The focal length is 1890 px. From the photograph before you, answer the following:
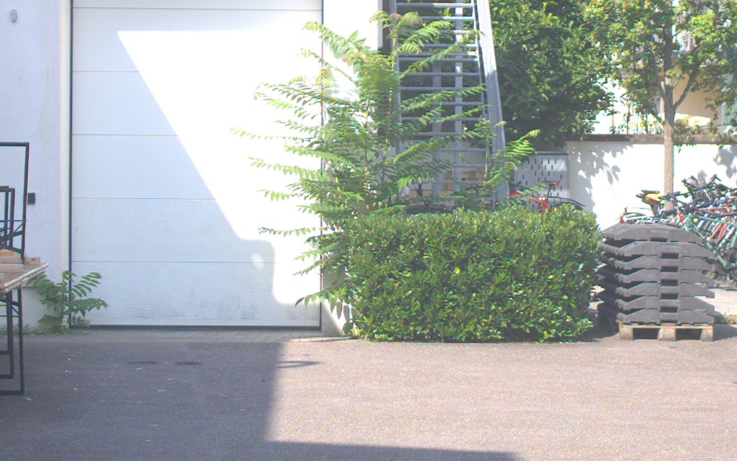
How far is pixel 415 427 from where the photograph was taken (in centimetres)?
1080

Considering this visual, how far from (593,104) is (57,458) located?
66.4 ft

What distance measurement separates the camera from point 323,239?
18358 millimetres

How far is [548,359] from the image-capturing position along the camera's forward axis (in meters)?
14.7

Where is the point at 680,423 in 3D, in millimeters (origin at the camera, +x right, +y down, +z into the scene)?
(1847, 1135, 11211)

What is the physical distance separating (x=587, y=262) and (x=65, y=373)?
4.83 meters

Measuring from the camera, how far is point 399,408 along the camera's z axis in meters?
11.6

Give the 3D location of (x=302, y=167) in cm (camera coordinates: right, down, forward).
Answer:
(-64, -61, 1832)

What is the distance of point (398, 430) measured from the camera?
1066cm

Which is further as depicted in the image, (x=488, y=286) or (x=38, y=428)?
(x=488, y=286)

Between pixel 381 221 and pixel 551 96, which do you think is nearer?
pixel 381 221

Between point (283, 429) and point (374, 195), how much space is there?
6.65 metres

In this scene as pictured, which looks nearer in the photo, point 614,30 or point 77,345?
point 77,345

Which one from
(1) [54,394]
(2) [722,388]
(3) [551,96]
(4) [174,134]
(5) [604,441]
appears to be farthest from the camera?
(3) [551,96]

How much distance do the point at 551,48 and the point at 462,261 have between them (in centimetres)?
1340

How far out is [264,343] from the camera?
53.0 feet

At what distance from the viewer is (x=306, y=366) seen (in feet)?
45.7

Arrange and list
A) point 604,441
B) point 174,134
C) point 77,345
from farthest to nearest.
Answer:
point 174,134, point 77,345, point 604,441

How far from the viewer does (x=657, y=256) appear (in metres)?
16.1

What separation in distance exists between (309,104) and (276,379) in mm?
5756

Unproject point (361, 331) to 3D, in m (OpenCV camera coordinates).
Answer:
(-0.06, 0.90, 16.94)

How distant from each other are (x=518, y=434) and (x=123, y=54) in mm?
8843

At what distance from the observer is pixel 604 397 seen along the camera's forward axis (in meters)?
12.4
